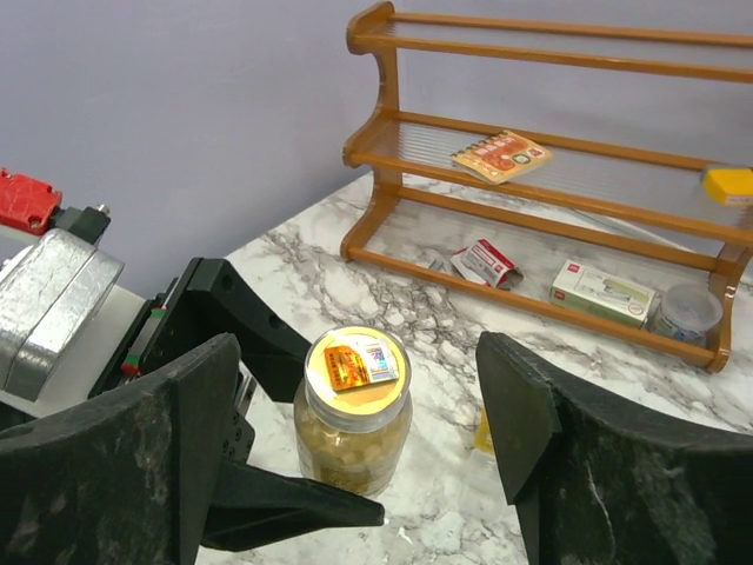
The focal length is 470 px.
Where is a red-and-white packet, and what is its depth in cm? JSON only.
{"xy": [479, 261], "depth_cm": 62.6}
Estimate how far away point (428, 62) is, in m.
0.828
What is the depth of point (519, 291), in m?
0.629
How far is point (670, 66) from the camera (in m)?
0.417
